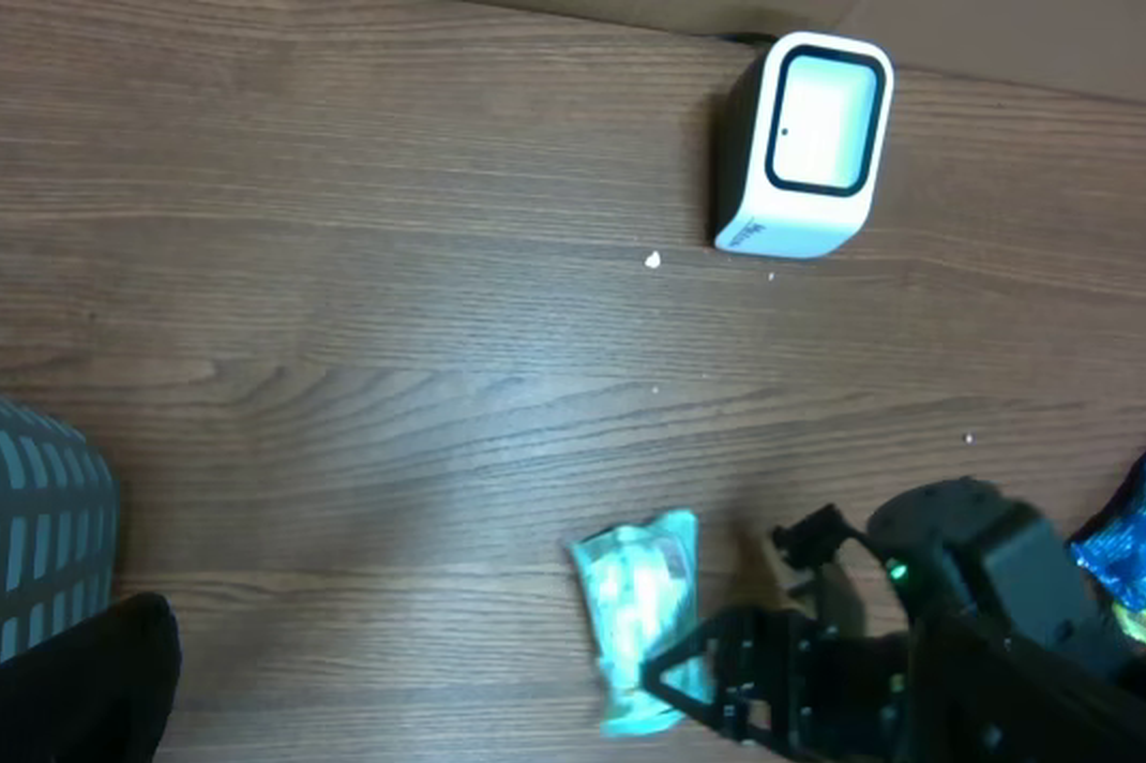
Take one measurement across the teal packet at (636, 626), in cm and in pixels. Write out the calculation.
Physical size ≈ 6.5 cm
Endpoints: (593, 635), (694, 616)
Size in the image = √((694 - 593)² + (635 - 616)²) = 103 px
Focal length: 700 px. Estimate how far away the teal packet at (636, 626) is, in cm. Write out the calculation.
Depth = focal length · physical size / size in the image = 700 · 6.5 / 103 = 44.2 cm
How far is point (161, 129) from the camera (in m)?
0.425
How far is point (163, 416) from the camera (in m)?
0.409
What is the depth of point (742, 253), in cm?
49.7
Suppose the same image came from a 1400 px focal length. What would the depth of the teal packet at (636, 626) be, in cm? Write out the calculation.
Depth = focal length · physical size / size in the image = 1400 · 6.5 / 103 = 88.3 cm
